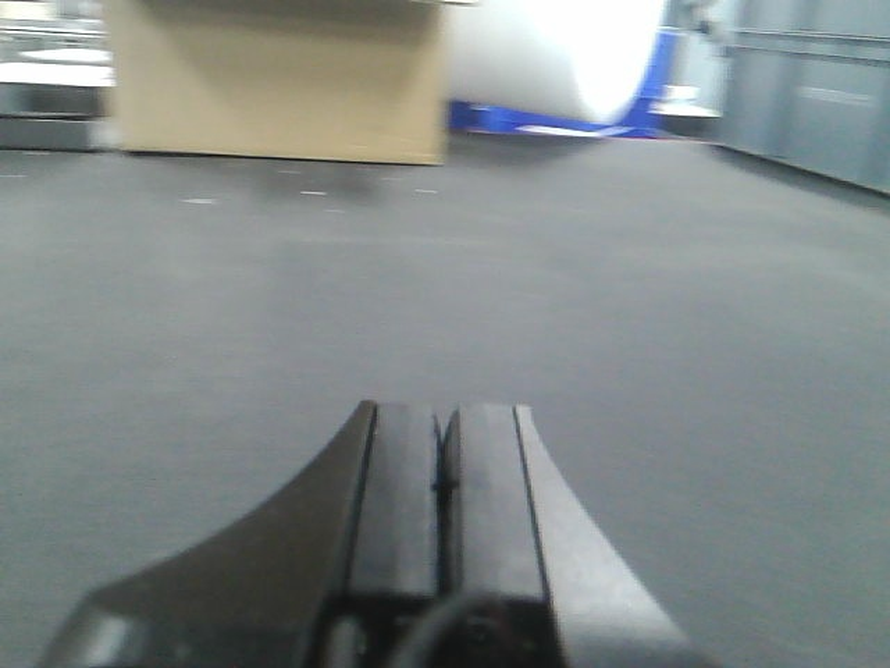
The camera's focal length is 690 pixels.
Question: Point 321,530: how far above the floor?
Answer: 15.1 cm

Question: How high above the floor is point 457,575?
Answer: 14.8 cm

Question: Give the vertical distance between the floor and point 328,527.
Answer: 15.1 cm

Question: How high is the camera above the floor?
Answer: 20.5 cm

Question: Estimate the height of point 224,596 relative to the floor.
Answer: 15.4 cm

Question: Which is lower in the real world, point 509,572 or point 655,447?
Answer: Point 655,447

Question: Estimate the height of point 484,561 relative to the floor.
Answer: 14.9 cm

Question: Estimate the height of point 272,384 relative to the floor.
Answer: 0.0 cm

